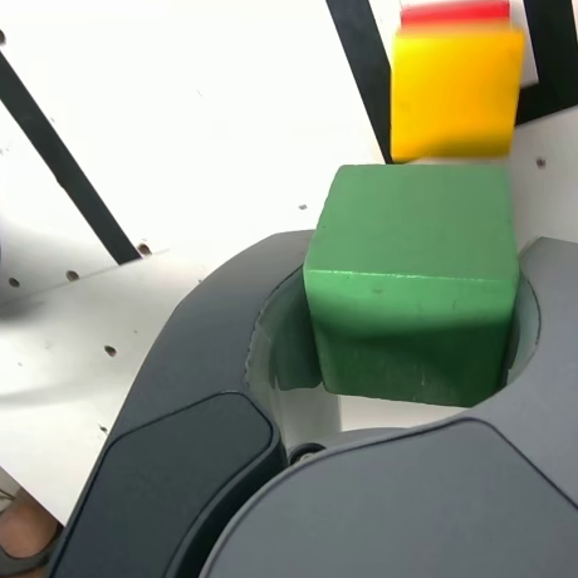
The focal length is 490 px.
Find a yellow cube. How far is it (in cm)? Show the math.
Pixel: (454, 73)
Endpoints: (392, 91), (518, 91)
Span in the image = 518 - 392 = 126 px
True span ≈ 4.0 cm
Depth = focal length * true span / span in the image = 490 * 4.0 / 126 = 15.6 cm
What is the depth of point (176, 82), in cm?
25.2
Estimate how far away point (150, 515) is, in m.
0.06
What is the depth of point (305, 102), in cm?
24.7
